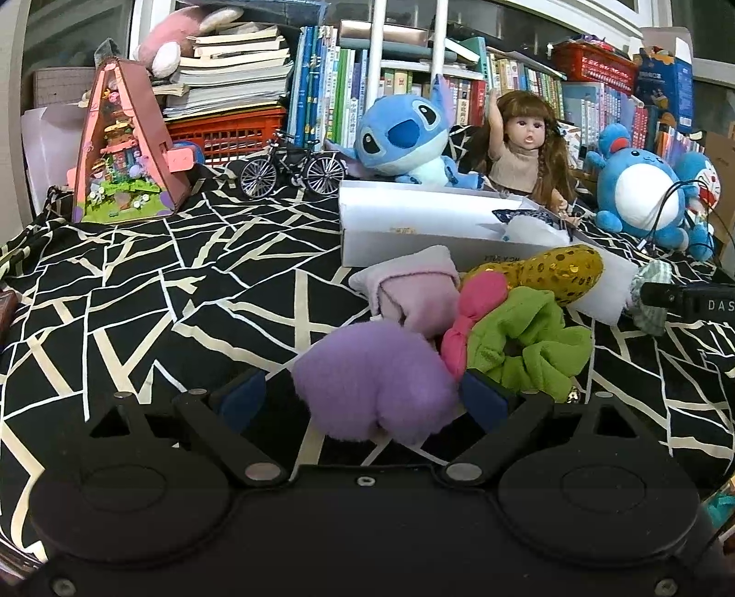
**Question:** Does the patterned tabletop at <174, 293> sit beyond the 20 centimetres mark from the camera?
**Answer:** Yes.

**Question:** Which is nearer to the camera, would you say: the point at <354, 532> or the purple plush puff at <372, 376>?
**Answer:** The point at <354, 532>.

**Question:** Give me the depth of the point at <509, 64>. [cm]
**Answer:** About 55.4 centimetres.

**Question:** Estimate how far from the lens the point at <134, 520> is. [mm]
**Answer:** About 38 millimetres.

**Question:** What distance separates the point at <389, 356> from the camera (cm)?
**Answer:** About 15.8 centimetres.

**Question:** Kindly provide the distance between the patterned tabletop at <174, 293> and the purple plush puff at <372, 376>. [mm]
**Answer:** About 185 millimetres.

